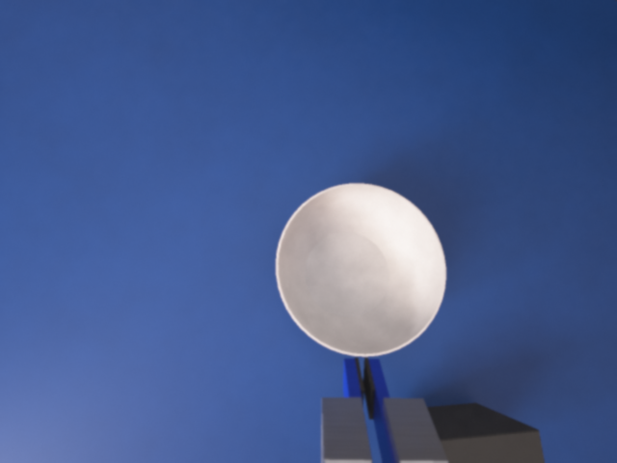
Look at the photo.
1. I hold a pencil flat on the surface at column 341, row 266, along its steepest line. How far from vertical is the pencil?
90°
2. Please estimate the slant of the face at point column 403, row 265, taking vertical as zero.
38°
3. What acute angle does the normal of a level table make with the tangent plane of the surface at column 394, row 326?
26°
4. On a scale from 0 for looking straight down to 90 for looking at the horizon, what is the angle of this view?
14°
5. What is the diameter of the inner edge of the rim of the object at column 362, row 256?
124 millimeters
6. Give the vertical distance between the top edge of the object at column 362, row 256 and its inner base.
55 millimeters
